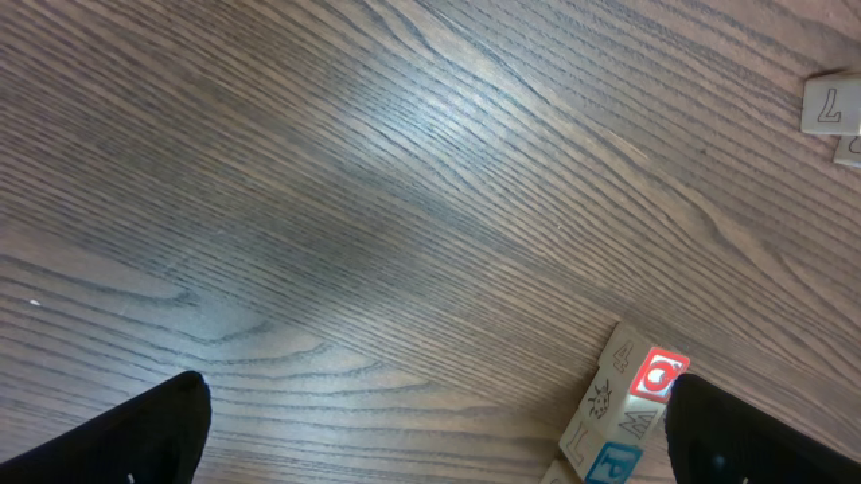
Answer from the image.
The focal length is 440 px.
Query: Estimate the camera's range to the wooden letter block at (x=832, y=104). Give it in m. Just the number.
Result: 0.229
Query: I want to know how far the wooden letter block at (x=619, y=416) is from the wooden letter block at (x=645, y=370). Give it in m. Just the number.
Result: 0.030
